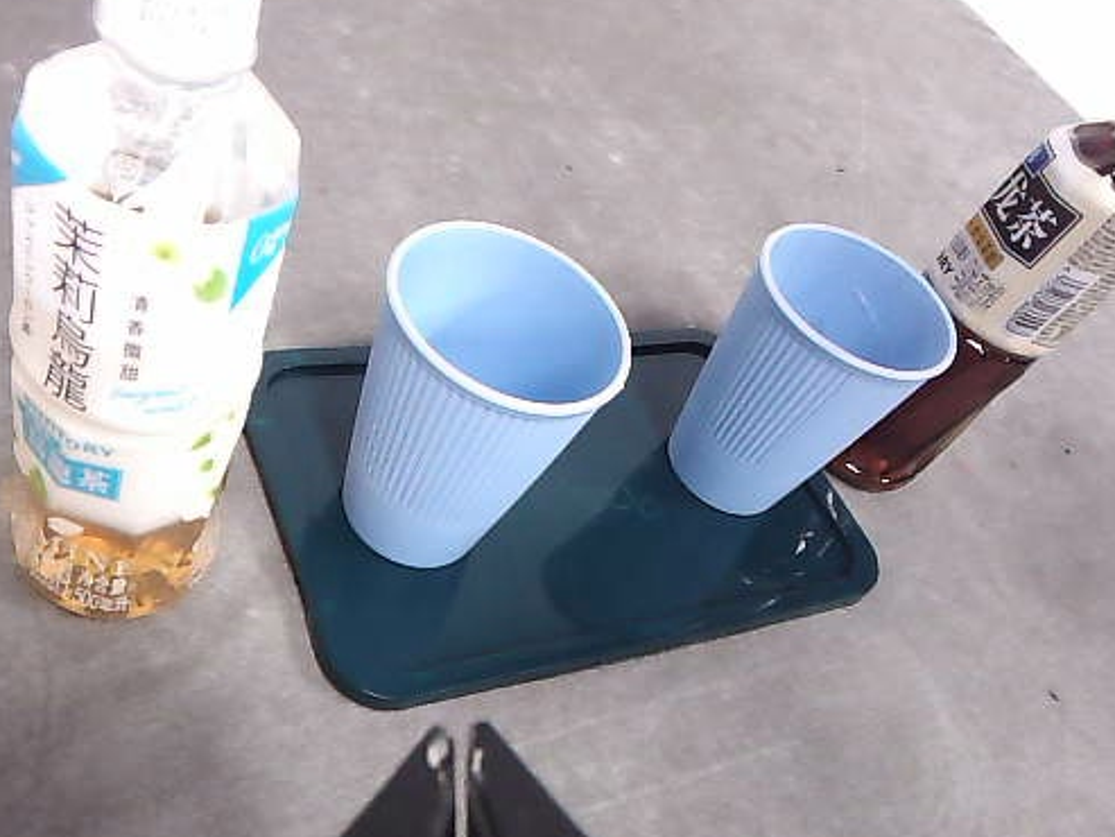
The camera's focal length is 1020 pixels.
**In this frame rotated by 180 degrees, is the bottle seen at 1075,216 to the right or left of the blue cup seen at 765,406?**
left

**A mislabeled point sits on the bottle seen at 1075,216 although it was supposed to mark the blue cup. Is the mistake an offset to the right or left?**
right

